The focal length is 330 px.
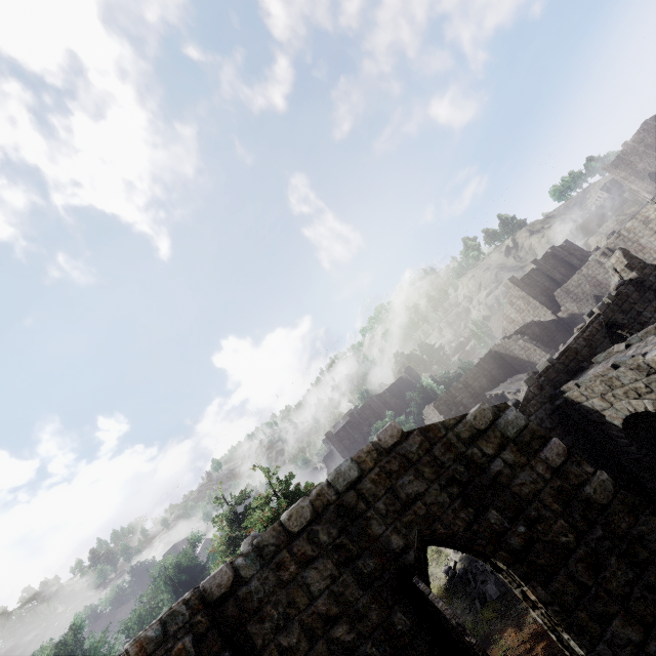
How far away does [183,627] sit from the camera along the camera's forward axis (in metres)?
5.41

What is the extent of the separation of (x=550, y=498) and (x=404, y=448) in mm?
2901

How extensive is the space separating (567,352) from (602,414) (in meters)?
3.43

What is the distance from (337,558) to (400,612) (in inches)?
51.6

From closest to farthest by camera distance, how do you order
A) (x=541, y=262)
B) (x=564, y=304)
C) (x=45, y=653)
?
1. (x=45, y=653)
2. (x=564, y=304)
3. (x=541, y=262)

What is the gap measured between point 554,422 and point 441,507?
9.58 meters

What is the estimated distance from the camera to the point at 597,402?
11.9 meters

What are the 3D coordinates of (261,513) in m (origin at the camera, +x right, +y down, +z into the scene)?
(-2.61, 7.30, 12.94)

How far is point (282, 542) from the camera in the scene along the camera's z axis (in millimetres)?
6148

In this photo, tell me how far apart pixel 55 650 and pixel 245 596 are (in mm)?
36497

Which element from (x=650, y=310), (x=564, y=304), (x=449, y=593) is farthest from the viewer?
(x=564, y=304)

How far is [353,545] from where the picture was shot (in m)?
6.10

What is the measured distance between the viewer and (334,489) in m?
6.54

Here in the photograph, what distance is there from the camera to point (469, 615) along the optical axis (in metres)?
14.5

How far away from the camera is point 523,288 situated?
40969 millimetres

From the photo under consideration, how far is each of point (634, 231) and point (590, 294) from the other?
7664mm

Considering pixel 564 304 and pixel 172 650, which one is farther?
pixel 564 304

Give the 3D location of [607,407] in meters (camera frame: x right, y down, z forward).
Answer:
(9.91, 2.82, 11.63)

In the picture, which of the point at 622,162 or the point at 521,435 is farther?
the point at 622,162

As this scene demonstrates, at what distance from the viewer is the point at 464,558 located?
1809 cm

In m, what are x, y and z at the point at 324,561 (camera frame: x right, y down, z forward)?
(-0.07, 4.27, 6.00)

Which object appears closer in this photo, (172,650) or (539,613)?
(172,650)

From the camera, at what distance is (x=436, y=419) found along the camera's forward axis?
1364 inches
